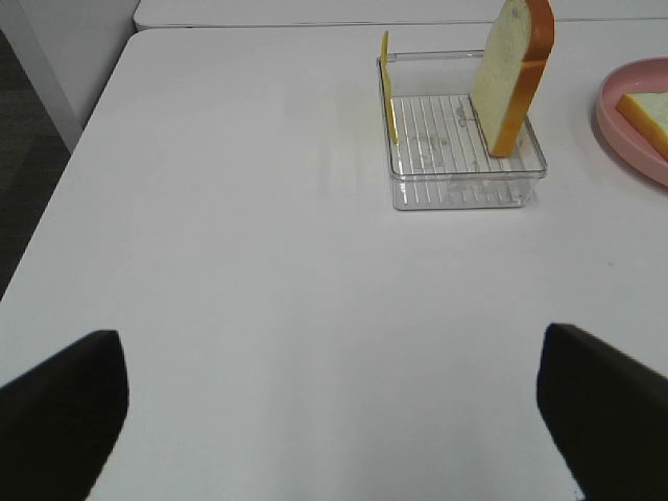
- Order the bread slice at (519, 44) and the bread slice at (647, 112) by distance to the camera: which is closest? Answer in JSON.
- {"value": "bread slice at (519, 44)"}
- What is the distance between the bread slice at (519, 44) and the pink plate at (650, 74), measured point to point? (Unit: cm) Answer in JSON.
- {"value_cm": 22.8}
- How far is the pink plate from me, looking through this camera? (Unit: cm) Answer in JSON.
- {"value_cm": 57.5}
